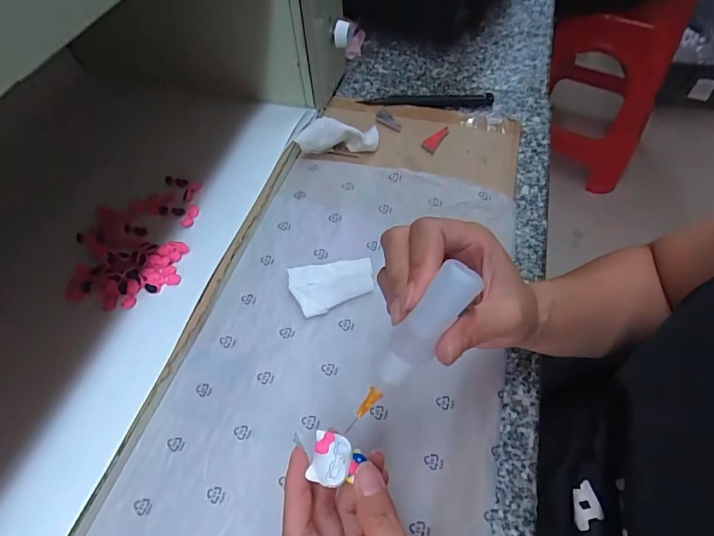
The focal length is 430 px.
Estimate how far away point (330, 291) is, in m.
0.345
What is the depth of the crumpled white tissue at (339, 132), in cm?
42.9
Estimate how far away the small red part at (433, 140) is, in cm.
44.5
